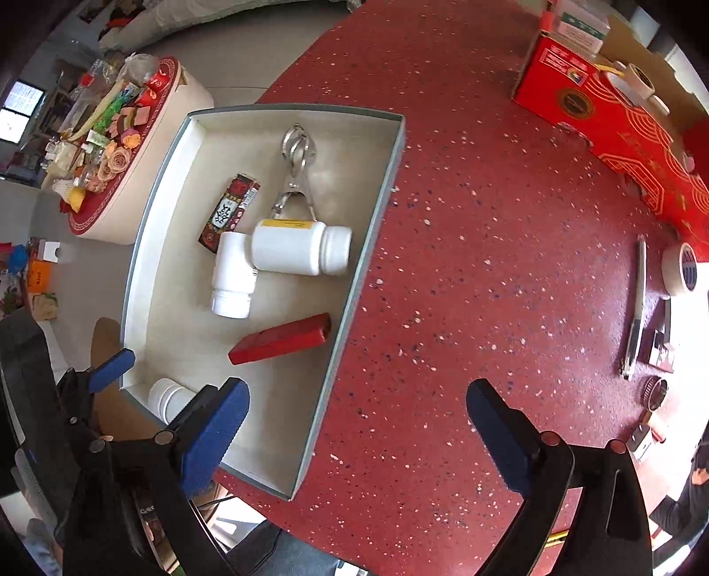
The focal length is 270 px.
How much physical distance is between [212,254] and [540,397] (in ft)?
0.947

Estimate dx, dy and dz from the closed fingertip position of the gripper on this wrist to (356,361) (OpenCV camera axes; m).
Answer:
(-0.002, 0.005, 0.062)

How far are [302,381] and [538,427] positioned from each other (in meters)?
0.190

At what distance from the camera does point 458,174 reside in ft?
0.584

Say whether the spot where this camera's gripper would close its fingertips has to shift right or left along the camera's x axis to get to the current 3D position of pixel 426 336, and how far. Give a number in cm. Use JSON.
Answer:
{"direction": "right", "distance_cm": 4.7}

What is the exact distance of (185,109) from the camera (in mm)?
587

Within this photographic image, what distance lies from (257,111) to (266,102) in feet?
0.181

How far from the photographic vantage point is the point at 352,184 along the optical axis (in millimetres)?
186

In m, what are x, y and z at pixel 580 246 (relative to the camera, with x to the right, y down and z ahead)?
(0.176, -0.044, 0.159)

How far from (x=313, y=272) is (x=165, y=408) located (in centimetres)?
17.0

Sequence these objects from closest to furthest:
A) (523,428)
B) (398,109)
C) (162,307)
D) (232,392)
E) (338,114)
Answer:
(523,428) → (232,392) → (338,114) → (398,109) → (162,307)

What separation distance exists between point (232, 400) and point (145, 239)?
0.205m

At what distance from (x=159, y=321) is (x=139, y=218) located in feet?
2.613

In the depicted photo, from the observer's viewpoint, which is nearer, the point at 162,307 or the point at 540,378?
the point at 540,378

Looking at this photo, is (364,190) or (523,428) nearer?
(523,428)

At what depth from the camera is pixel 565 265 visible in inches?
6.40

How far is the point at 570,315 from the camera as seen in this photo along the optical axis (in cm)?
16.2

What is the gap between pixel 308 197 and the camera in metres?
0.177

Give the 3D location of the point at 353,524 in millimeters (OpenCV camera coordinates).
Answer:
(-3, 205, 192)

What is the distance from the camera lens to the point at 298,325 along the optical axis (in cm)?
17.9

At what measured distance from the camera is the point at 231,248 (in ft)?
0.543

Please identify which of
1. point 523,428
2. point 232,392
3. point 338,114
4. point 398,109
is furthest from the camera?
point 398,109

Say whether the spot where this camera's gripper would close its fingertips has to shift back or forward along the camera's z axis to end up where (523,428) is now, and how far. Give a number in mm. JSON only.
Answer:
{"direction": "back", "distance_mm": 59}

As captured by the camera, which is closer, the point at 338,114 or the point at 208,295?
the point at 338,114

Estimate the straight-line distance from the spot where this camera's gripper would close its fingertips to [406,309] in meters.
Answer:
0.072

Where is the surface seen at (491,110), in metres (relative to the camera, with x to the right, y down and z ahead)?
(0.115, -0.164, 0.170)

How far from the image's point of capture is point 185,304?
21.1cm
